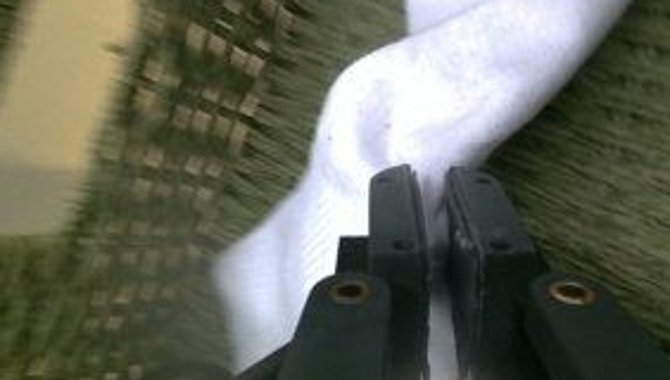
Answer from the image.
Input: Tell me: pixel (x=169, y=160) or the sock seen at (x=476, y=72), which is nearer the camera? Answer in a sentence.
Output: Of pixel (x=169, y=160) and the sock seen at (x=476, y=72), nearest the camera position is the sock seen at (x=476, y=72).
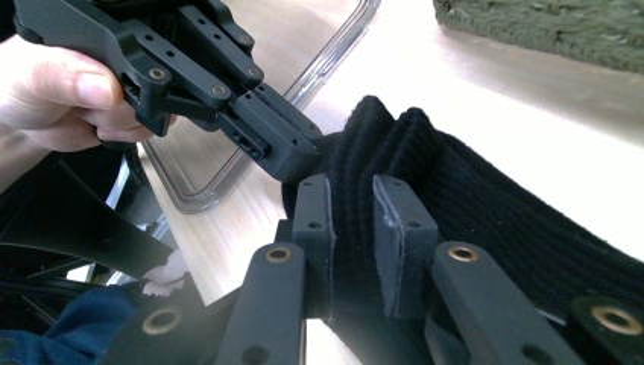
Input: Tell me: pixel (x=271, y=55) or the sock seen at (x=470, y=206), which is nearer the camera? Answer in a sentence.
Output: Of pixel (x=271, y=55) and the sock seen at (x=470, y=206), nearest the camera position is the sock seen at (x=470, y=206).
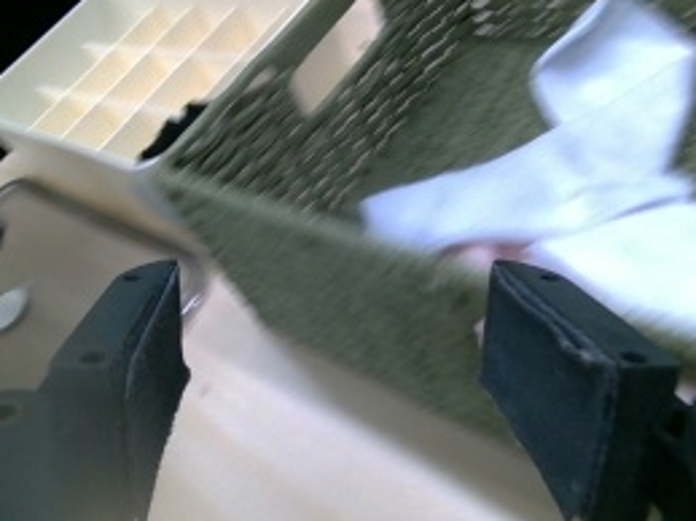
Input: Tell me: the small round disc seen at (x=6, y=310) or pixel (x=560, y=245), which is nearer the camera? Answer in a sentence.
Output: Of the small round disc seen at (x=6, y=310) and pixel (x=560, y=245), nearest the camera position is pixel (x=560, y=245).
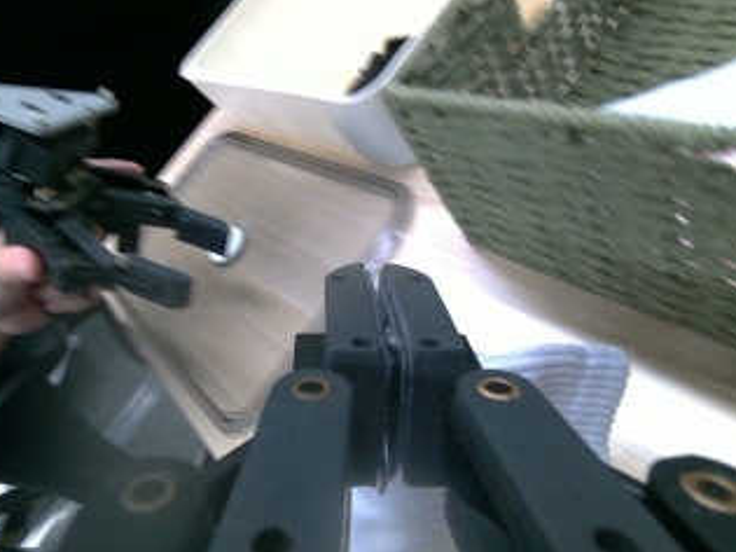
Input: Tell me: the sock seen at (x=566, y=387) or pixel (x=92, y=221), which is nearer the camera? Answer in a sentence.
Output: Of the sock seen at (x=566, y=387) and pixel (x=92, y=221), nearest the camera position is the sock seen at (x=566, y=387).
